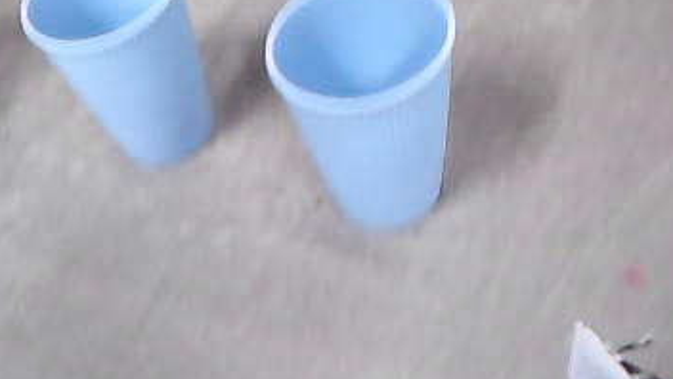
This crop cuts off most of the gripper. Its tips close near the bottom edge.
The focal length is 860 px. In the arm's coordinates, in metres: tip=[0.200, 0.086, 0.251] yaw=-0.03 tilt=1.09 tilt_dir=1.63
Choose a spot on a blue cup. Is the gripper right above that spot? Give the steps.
Blue cup: at (104, 10)
Where the gripper would land: below the picture
Offset right in the picture ≈ -0.125 m
Offset up in the picture ≈ 0.313 m
Picture right, in the arm's axes = (cos(yaw), sin(yaw)) = (cos(-0.03), sin(-0.03)) = (1.000, -0.030)
Picture up, in the arm's axes = (-sin(yaw), cos(yaw)) = (0.030, 1.000)
Move = offset right * picture right + offset up * picture up = -0.125 * (1.000, -0.030) + 0.313 * (0.030, 1.000) = (-0.116, 0.317) m
Goal = tip + move = (0.200, 0.086) + (-0.116, 0.317) = (0.084, 0.403) m
Length of the move = sqrt((-0.116)^2 + 0.317^2) = 0.338 m
Lined up (within 0.02 m)? 0.338 >= 0.02, so no
